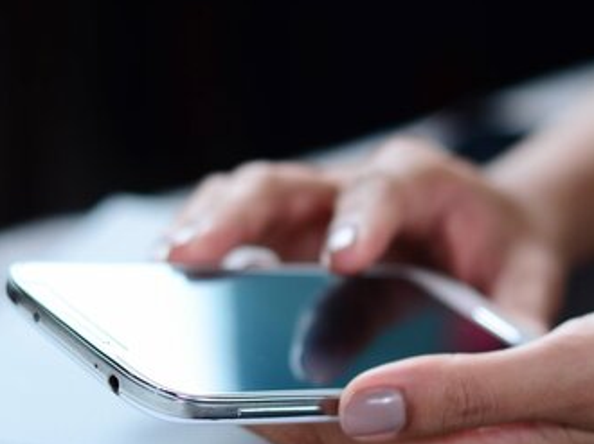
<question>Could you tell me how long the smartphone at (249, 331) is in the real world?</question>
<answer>138mm</answer>
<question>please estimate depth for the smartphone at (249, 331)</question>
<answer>506mm</answer>
